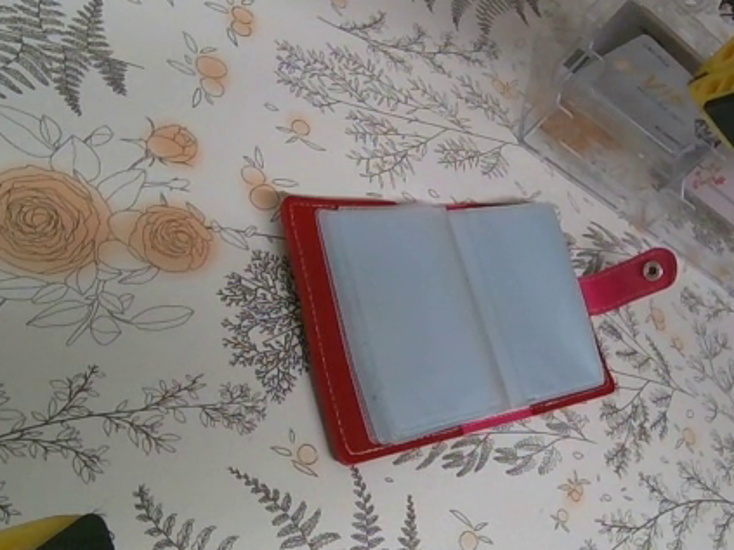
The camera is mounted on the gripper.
the point at (x=498, y=210) z distance from camera ... 0.32 metres
the point at (x=462, y=467) z distance from camera ... 0.27 metres
the point at (x=467, y=436) camera depth ... 0.27 metres
direct distance the point at (x=462, y=467)–the point at (x=306, y=434) ... 0.07 metres
the point at (x=471, y=250) observed depth ... 0.30 metres
distance the point at (x=380, y=443) to the point at (x=467, y=436) ... 0.05 metres
